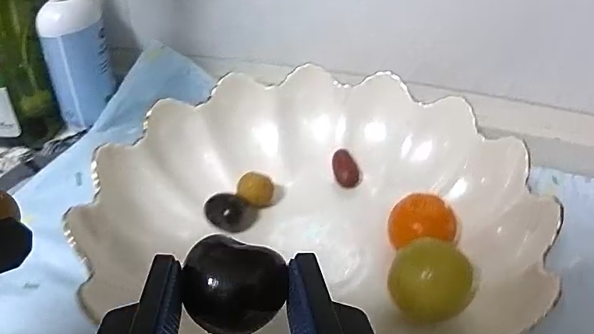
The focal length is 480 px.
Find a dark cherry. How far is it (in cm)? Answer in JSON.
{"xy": [233, 285], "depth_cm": 11.1}
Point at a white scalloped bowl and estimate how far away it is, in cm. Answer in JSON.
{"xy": [285, 130], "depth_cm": 37.5}
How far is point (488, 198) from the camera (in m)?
0.276
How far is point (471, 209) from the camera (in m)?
0.284
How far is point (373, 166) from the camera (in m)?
0.349
